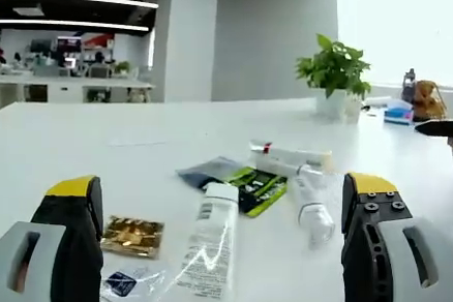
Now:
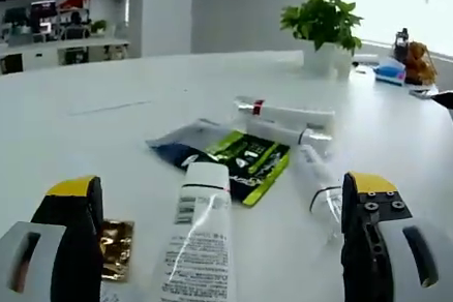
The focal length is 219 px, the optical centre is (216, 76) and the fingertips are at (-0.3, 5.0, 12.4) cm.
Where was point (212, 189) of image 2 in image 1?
[225, 200]
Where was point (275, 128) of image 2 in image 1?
[279, 164]
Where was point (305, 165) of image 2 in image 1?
[297, 188]
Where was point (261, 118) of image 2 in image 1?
[268, 156]
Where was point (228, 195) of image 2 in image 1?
[236, 206]
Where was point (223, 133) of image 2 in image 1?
[238, 168]
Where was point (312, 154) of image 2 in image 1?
[305, 182]
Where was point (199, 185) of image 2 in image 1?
[214, 197]
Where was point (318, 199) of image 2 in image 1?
[303, 211]
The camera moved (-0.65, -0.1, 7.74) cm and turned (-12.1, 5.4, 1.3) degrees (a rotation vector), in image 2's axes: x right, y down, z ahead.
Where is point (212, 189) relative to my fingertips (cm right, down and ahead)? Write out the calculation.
Match in image 1: (225, 200)
Lens distortion: too large to triangulate
Depth ≈ 15.1 cm
Right of the camera ≈ -0.3 cm
Down from the camera ≈ 8.6 cm
Offset = (right, down, depth) − fingertips = (-0.3, 8.6, 15.1) − (-0.3, 5.0, 12.4) = (0.0, 3.6, 2.7) cm
Is that point where the fingertips would close? no
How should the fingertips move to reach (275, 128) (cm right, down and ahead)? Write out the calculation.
Match in image 1: (279, 164)
Lens distortion: too large to triangulate
Depth ≈ 27.9 cm
Right of the camera ≈ 7.8 cm
Down from the camera ≈ 6.9 cm
Offset = (right, down, depth) − fingertips = (7.8, 6.9, 27.9) − (-0.3, 5.0, 12.4) = (8.1, 1.9, 15.5) cm
Is that point where the fingertips would close? no
